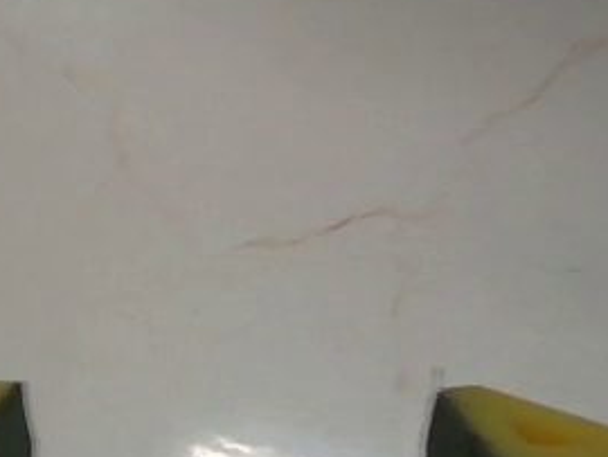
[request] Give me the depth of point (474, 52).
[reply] 17.4 cm
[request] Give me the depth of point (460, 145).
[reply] 17.8 cm
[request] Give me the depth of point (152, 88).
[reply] 20.6 cm
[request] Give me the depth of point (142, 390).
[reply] 21.9 cm
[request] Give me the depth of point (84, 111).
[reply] 21.5 cm
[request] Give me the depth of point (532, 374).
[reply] 17.9 cm
